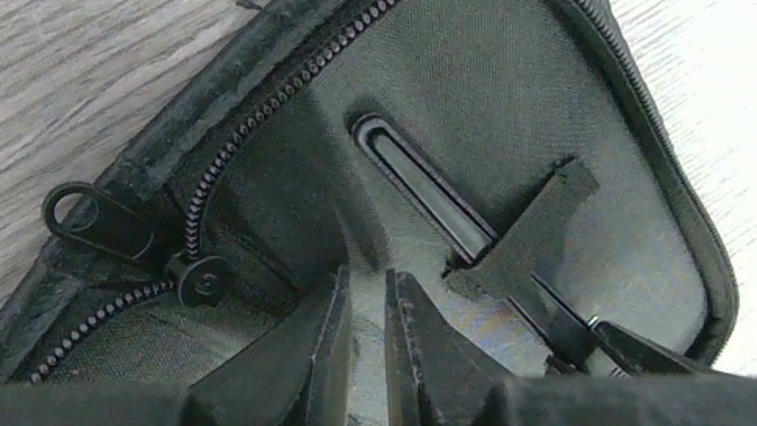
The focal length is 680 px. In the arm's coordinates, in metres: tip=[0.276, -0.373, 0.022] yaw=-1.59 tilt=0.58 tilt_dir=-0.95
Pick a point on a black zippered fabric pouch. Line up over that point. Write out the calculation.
Black zippered fabric pouch: at (437, 38)
Where the gripper would land: (360, 276)
Gap right in the image ≈ 0.017 m
Gap up in the image ≈ 0.051 m
Image right, in the arm's axes = (cos(yaw), sin(yaw)) = (cos(-1.59), sin(-1.59)) = (-0.019, -1.000)
Image up, in the arm's axes = (-sin(yaw), cos(yaw)) = (1.000, -0.019)
Move = gap right · image right + gap up · image up = 0.017 · (-0.019, -1.000) + 0.051 · (1.000, -0.019) = (0.051, -0.018) m
New position = tip + move = (0.276, -0.373) + (0.051, -0.018) = (0.327, -0.391) m
Length of the move = √(0.051² + (-0.018)²) = 0.054 m
Lined up before moving (within 0.02 m)? 0.054 ≥ 0.02, so no
